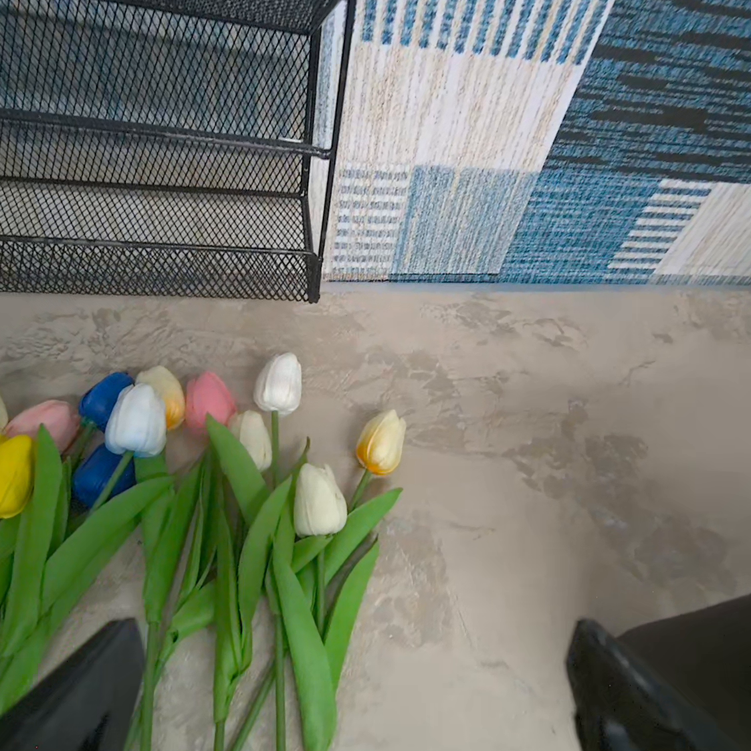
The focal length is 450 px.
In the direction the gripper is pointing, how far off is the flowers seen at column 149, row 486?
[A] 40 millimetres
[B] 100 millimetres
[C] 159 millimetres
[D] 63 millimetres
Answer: C
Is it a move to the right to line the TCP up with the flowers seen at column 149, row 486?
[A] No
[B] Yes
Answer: A
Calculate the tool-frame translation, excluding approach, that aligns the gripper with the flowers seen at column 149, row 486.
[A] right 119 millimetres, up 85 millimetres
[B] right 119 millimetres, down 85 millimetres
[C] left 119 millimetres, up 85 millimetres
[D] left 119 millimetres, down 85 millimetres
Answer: D
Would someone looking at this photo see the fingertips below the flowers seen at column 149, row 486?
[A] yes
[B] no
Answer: A
